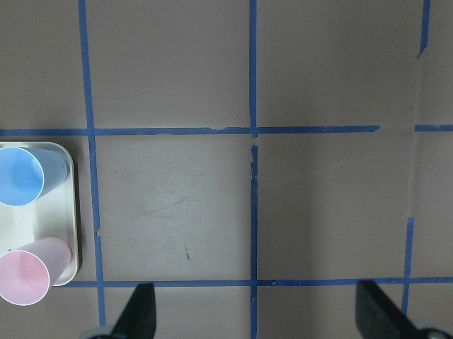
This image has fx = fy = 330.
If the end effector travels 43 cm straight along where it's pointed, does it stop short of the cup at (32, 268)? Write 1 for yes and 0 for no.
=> 0
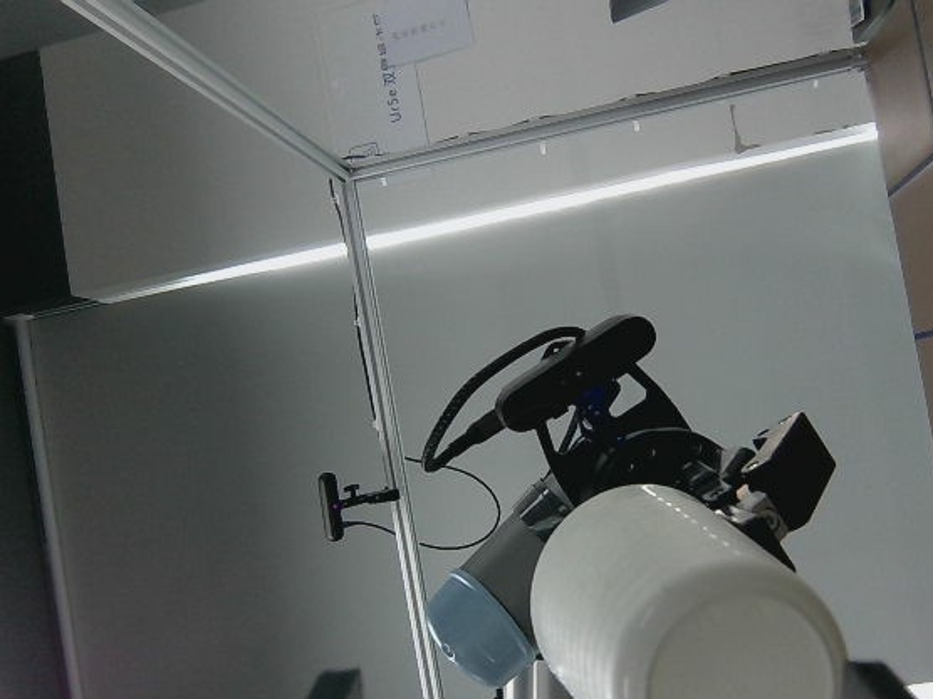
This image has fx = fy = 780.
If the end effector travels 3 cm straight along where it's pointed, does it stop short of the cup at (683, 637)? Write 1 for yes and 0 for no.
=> 1
